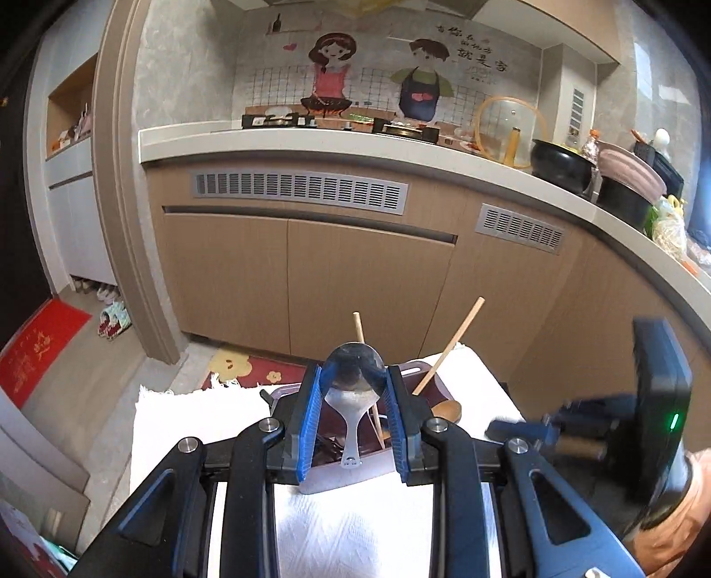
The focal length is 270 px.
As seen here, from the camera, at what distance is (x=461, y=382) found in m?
0.424

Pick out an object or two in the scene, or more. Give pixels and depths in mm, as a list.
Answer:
- white-toweled worktop (356, 529): 228 mm
- purple utensil caddy (338, 478): 240 mm
- metal spoon (353, 383): 115 mm

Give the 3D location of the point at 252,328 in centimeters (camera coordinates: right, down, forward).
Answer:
(-36.2, 9.2, 92.5)

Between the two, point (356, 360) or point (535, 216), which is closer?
point (356, 360)

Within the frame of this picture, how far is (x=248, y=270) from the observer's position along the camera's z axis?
78.2cm

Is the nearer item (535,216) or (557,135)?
(535,216)

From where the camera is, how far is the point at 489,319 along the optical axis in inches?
31.05

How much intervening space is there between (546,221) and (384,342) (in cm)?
62.5

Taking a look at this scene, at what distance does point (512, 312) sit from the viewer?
764 millimetres

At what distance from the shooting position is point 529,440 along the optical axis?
0.149 meters

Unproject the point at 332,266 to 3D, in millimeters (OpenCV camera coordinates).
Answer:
(-60, -97, 743)

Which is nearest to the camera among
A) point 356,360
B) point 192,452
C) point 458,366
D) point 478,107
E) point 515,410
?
point 192,452

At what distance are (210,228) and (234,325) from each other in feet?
1.212

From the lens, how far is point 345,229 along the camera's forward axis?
0.677 m

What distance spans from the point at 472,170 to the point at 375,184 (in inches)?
9.09

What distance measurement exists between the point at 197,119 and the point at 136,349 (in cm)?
102.8

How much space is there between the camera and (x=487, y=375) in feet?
1.443

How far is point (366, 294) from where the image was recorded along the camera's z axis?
784mm
